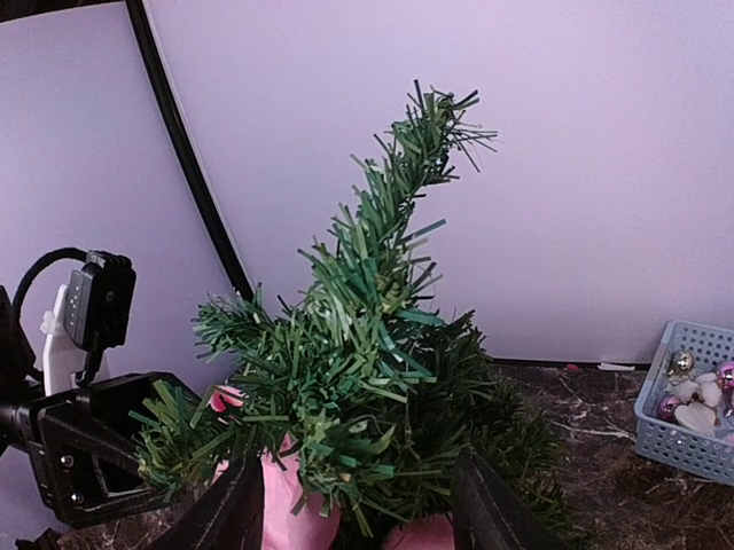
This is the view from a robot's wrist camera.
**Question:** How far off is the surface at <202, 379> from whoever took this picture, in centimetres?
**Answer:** around 86.0cm

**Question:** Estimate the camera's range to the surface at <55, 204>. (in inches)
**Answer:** around 23.0in

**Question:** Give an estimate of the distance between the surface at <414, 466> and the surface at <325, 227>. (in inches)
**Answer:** around 25.4in

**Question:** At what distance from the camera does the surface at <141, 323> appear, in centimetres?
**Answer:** around 74.2cm

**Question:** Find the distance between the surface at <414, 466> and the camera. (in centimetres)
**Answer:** around 12.3cm

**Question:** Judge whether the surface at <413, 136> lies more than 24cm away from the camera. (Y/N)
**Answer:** N

